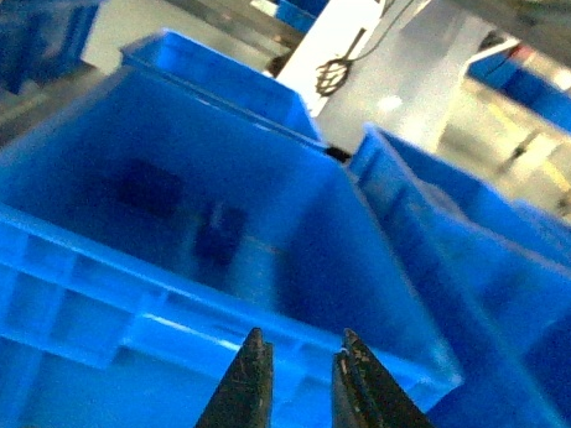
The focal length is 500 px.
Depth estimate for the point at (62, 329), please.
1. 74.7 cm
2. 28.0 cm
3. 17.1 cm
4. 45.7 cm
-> 2
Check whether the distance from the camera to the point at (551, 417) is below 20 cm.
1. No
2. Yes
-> 1
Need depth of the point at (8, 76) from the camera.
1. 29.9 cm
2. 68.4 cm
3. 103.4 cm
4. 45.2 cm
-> 2
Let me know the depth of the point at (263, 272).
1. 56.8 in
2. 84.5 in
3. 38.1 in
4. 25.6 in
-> 4
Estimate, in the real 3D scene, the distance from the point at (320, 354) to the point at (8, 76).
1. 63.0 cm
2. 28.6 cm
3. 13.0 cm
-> 1
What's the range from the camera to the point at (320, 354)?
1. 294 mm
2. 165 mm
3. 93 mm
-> 1
